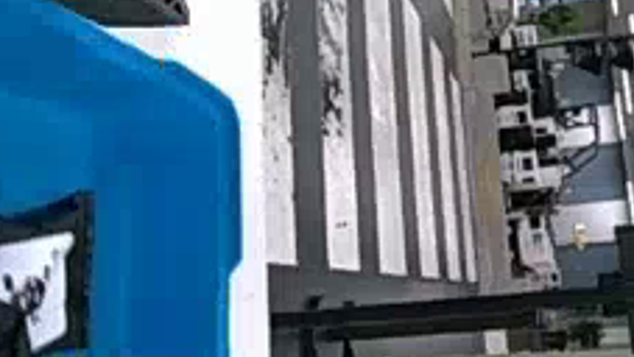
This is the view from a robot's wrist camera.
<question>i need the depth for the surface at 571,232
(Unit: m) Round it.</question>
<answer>The camera is 7.90 m from the surface at 571,232.</answer>
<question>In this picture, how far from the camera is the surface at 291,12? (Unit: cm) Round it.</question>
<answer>The depth is 266 cm.</answer>
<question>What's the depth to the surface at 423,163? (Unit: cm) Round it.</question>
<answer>Roughly 452 cm from the viewpoint.</answer>
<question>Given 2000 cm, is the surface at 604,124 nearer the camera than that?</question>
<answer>Yes.</answer>
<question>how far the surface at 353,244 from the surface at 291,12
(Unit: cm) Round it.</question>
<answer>114 cm or so.</answer>
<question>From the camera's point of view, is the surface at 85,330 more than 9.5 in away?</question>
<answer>Yes.</answer>
